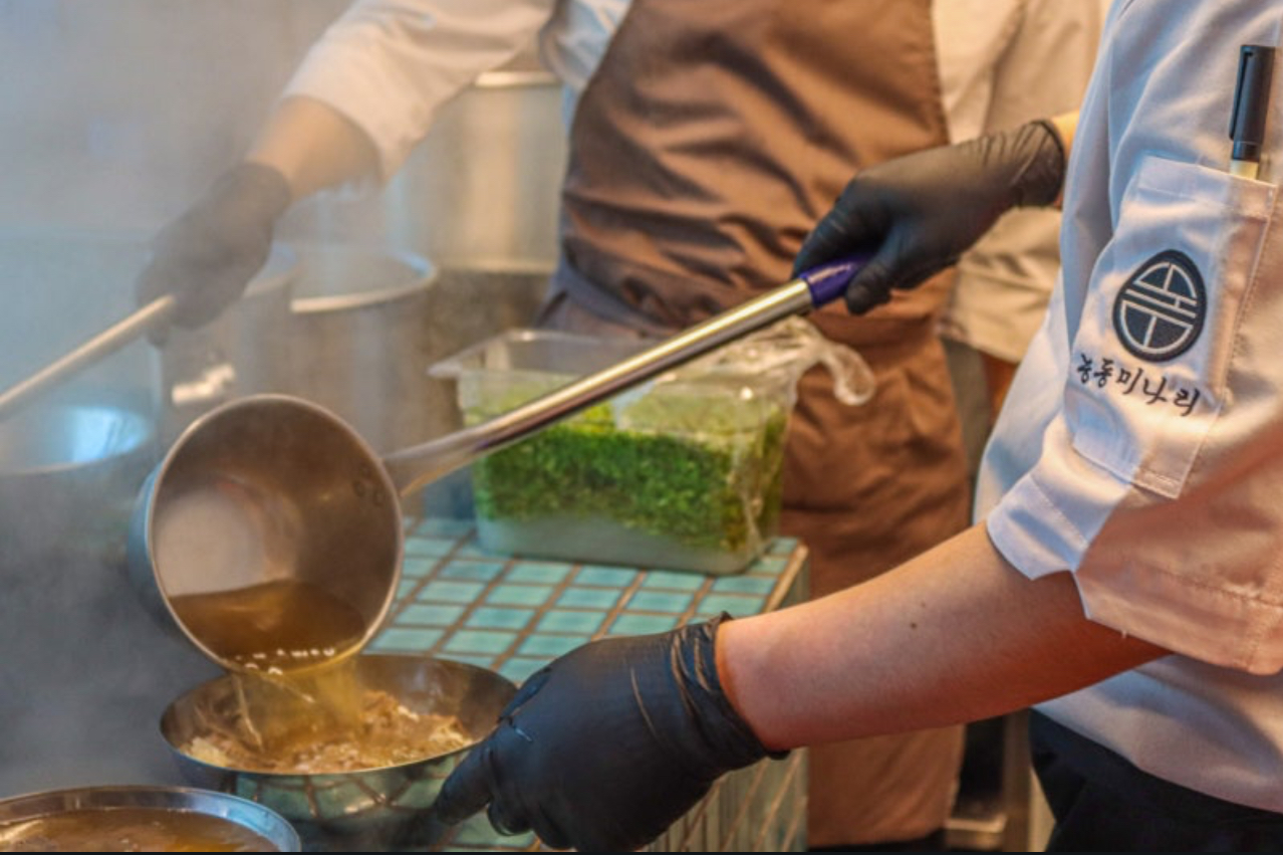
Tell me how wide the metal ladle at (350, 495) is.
0.13 meters
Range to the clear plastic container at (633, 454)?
1.62 meters
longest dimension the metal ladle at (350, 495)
0.48 meters
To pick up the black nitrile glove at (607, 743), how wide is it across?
0.10 meters
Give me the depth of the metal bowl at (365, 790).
1.21 meters
